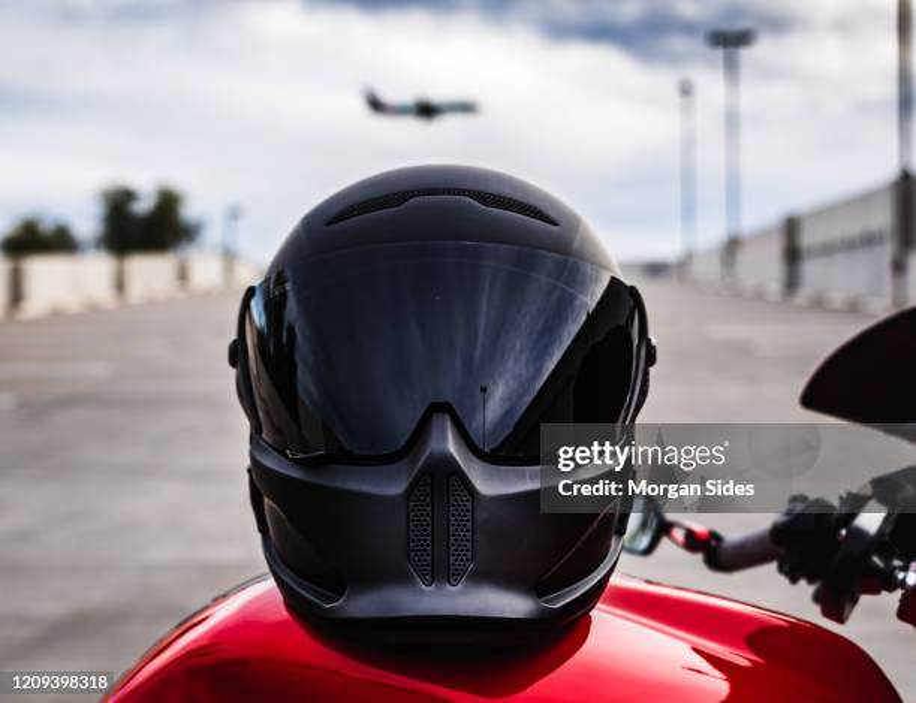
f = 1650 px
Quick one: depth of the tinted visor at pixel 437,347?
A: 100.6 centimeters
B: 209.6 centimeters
A
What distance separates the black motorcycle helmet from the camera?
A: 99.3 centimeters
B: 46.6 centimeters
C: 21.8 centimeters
A
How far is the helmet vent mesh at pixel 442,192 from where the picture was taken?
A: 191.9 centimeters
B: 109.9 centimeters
B
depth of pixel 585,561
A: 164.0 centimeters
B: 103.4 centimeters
B
